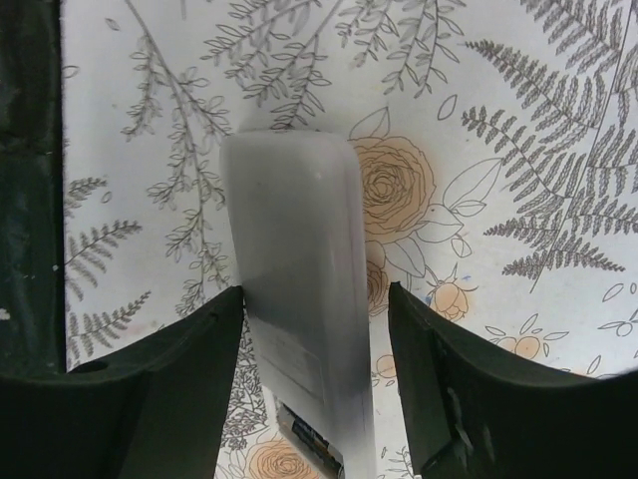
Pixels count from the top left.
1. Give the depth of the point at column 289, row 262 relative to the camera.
~12.4 cm
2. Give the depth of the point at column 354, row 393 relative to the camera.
~13.1 cm
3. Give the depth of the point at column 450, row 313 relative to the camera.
~16.3 cm
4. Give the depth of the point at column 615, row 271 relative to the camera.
~15.6 cm
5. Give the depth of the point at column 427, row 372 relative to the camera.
~9.5 cm
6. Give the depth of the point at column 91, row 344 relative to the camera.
~16.7 cm
